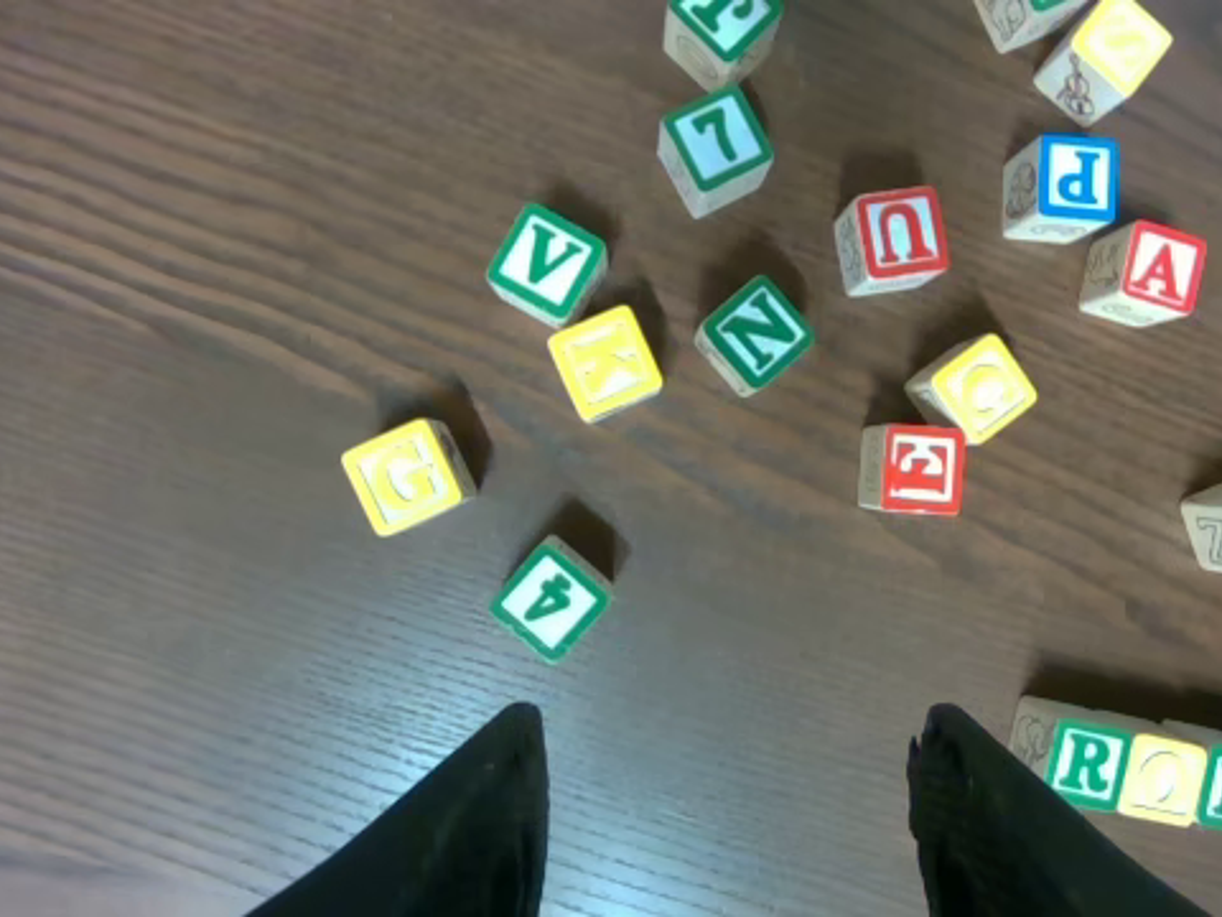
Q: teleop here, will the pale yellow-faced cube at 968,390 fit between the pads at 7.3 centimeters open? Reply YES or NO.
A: YES
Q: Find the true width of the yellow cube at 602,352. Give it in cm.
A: approximately 3.0 centimeters
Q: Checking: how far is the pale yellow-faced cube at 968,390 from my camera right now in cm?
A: approximately 29.0 centimeters
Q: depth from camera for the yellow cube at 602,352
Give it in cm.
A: approximately 27.5 centimeters
